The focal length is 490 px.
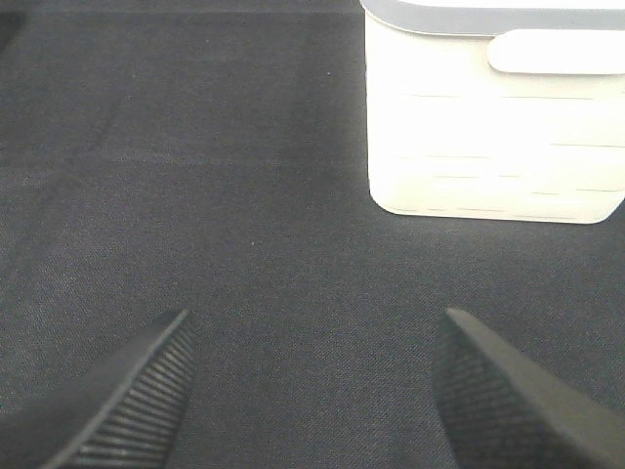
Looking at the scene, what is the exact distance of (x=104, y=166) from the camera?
50.3cm

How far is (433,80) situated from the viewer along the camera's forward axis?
0.33 m

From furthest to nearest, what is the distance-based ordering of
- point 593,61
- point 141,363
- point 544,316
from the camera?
point 544,316, point 593,61, point 141,363

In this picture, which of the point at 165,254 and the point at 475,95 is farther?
the point at 165,254

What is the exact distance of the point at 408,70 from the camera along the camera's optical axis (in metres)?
0.32

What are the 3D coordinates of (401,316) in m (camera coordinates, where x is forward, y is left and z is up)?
(0.393, -0.072, -0.079)

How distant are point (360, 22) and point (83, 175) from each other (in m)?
0.40

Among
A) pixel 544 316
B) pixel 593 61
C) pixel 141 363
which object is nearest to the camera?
pixel 141 363

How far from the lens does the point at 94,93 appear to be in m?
0.58

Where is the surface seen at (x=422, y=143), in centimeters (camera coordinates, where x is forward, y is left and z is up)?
(37.3, -8.4, 5.7)

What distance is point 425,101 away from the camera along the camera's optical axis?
34.1 cm

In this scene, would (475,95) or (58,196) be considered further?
(58,196)

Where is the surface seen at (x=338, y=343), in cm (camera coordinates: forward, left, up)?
(38.0, -2.0, -9.8)

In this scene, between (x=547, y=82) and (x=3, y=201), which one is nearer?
(x=547, y=82)

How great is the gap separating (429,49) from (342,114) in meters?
0.24

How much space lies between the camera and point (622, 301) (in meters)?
0.40

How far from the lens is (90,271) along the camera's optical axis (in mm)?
425

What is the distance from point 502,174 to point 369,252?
12.7 centimetres

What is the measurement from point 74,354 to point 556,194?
0.41 meters

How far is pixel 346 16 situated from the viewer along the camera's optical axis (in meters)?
0.67

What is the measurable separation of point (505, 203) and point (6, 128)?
20.58 inches

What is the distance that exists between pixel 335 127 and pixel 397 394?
293 mm

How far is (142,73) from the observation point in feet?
1.97
